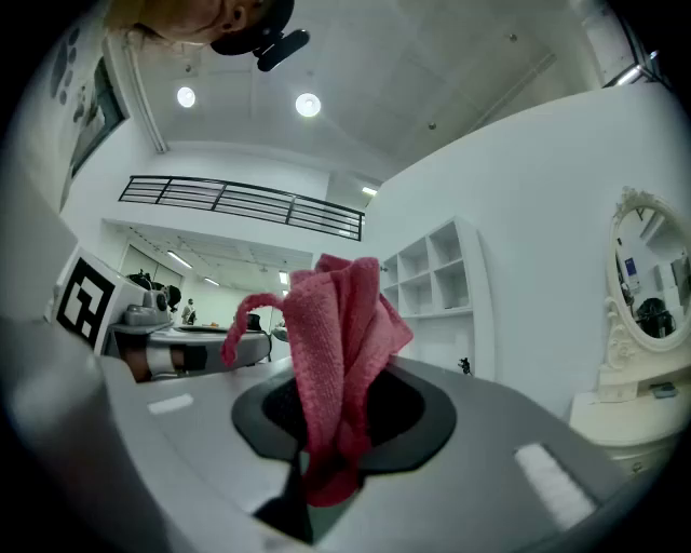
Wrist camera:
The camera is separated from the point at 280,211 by 3.08 m.
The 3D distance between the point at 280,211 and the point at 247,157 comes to 2.17 m.
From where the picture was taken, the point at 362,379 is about 0.07 m away.
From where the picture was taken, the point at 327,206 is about 3.47 m away.
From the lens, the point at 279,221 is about 2.92 m away.
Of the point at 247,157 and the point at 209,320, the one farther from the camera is the point at 209,320.
